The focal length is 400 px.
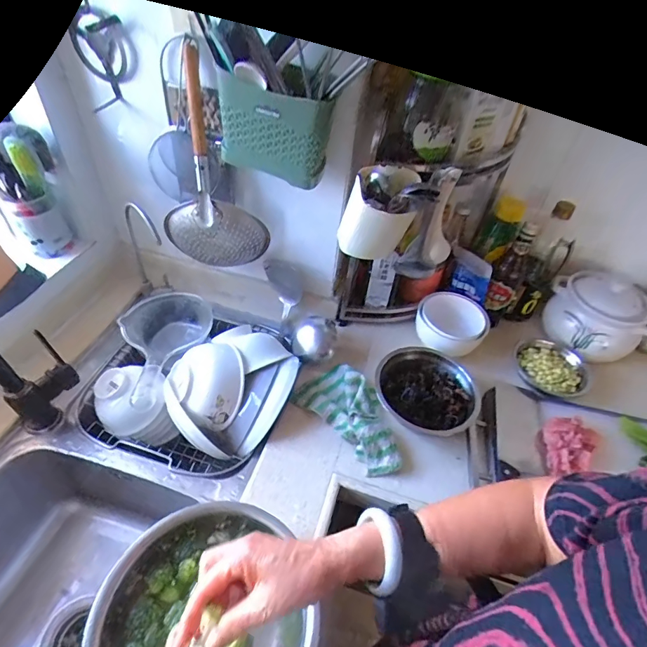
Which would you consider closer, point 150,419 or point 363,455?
point 363,455

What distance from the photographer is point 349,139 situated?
1.944 ft

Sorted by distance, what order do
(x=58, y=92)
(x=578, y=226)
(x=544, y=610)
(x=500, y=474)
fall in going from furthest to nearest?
(x=578, y=226) > (x=58, y=92) > (x=500, y=474) > (x=544, y=610)

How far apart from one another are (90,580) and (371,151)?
2.717 ft

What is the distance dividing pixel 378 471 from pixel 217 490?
0.244 m

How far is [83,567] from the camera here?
2.272 feet

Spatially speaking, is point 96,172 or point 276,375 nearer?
point 276,375

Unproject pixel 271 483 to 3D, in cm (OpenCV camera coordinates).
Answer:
(-7.7, 23.7, 59.4)

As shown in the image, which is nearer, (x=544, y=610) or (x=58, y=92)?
(x=544, y=610)

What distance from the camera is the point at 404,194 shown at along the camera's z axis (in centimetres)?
53.7

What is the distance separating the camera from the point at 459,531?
0.368 meters

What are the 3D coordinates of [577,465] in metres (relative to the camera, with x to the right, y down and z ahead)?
(0.385, 0.216, 0.611)

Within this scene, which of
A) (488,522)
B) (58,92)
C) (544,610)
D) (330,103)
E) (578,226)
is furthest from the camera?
(578,226)

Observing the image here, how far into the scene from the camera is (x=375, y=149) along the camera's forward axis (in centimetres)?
56.8

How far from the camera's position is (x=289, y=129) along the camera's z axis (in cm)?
52.4

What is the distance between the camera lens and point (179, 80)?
599mm

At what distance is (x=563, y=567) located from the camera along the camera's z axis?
0.849 feet

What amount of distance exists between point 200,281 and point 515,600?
0.775 m

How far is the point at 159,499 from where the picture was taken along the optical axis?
0.656 metres

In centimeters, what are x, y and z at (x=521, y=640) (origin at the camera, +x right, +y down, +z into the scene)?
(11.5, 18.4, 23.4)

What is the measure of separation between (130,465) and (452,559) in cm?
49.4

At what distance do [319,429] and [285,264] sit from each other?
0.316 m

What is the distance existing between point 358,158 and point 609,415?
0.613m
